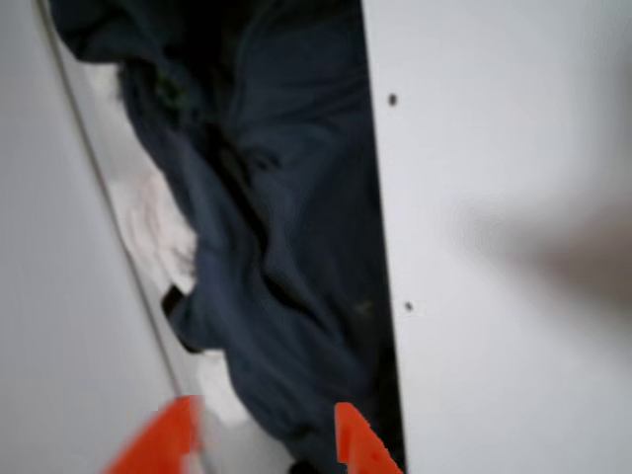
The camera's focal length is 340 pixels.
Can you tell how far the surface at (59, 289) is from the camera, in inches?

It's roughly 50.1 inches from the lens.

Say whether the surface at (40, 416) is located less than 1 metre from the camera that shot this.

No.

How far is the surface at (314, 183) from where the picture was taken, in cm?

The surface at (314, 183) sits about 44.3 centimetres away.

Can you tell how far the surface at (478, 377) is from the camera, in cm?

About 27.4 centimetres from the camera.

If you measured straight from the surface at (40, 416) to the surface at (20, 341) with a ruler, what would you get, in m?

About 0.398 metres, straight-line.

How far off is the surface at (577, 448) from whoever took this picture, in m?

The depth is 0.216 metres.

